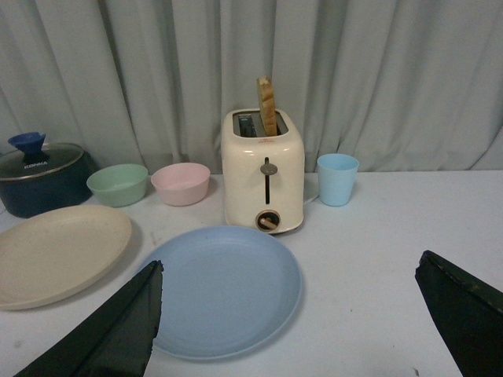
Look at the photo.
The vertical component of the blue plate located at (x=223, y=288)'s offset from the gripper axis, in the wrist image, is 26 centimetres down.
To reach the blue plate located at (x=223, y=288), the hand has to go left.
Measured along the approach axis, the fingertips are short of the blue plate located at (x=223, y=288) by 23 centimetres.
